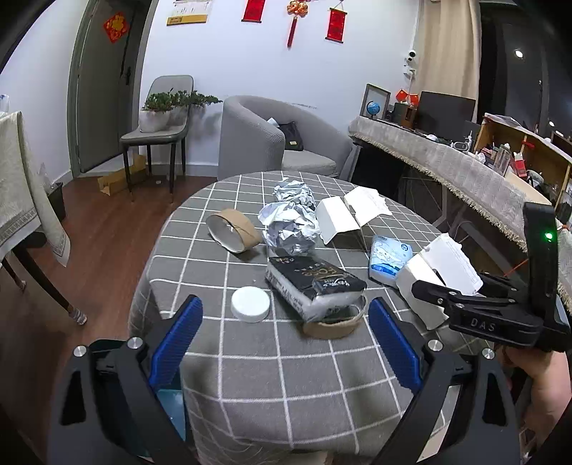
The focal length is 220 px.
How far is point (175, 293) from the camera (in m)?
0.163
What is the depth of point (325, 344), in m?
0.153
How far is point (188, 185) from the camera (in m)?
1.470
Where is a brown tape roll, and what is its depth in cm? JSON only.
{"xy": [229, 221], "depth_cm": 20.2}
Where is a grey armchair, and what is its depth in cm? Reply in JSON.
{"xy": [251, 146], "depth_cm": 93.4}
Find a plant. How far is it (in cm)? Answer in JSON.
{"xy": [161, 101], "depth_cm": 93.7}
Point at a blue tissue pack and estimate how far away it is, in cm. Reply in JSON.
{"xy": [390, 254], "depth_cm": 23.7}
